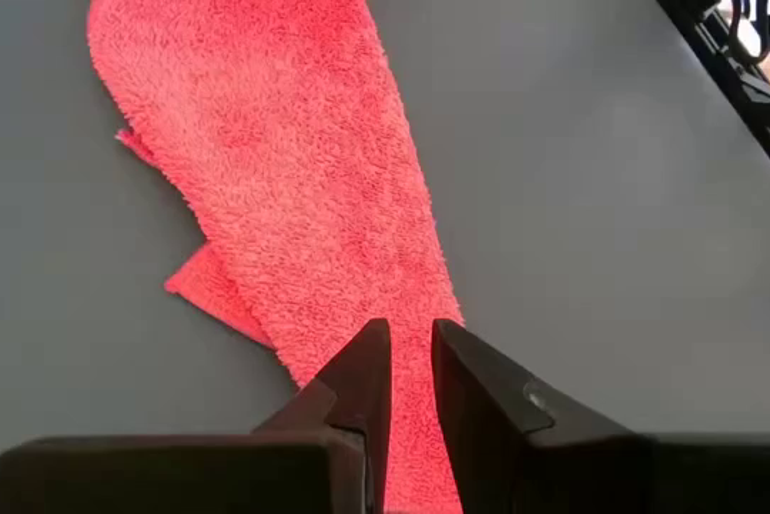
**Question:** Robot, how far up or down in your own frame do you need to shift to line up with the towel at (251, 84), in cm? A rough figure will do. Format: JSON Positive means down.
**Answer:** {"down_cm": -6}

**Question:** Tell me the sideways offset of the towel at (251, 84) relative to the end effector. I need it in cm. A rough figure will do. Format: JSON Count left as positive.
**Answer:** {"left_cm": 7}

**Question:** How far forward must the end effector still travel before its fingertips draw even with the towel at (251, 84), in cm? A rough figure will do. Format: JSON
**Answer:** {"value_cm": 16}

